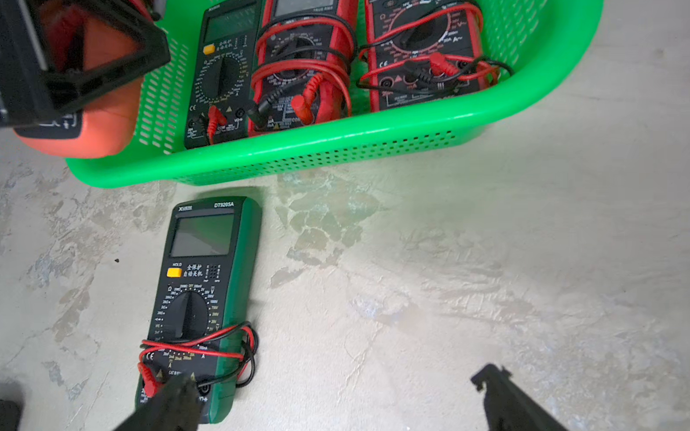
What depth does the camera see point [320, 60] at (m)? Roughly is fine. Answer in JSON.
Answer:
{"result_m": 0.23}
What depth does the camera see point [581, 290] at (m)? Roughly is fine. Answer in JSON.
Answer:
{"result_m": 0.20}
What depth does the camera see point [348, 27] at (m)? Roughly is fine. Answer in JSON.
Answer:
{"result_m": 0.25}
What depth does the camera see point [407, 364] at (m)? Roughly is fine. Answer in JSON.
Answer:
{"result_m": 0.21}
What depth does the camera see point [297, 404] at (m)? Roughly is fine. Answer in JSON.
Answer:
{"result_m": 0.23}
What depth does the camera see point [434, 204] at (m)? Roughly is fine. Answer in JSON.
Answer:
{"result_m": 0.24}
